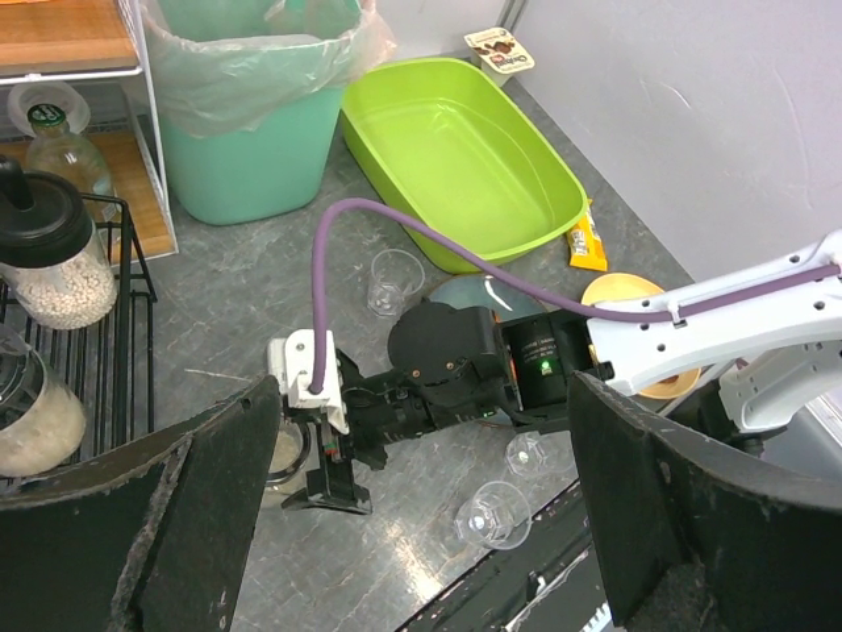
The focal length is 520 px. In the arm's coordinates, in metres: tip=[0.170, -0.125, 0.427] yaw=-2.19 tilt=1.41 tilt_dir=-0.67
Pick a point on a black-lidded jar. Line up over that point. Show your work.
Black-lidded jar: pixel (54, 263)
Spot straight below the gripper: (308, 550)
Gap right in the picture ≈ -0.197 m
Gap up in the picture ≈ 0.142 m
Picture right, in the arm's axes = (cos(yaw), sin(yaw)) = (cos(-2.19), sin(-2.19)) = (-0.580, -0.814)
Picture up, in the arm's axes = (-sin(yaw), cos(yaw)) = (0.814, -0.580)
Move = gap right * picture right + gap up * picture up = -0.197 * (-0.580, -0.814) + 0.142 * (0.814, -0.580) = (0.230, 0.078) m
Goal = tip + move = (0.170, -0.125) + (0.230, 0.078) = (0.400, -0.047) m
Distance to move = sqrt(0.230^2 + 0.078^2) = 0.243 m
Lined up to begin with (within 0.02 m)? 0.243 >= 0.02, so no
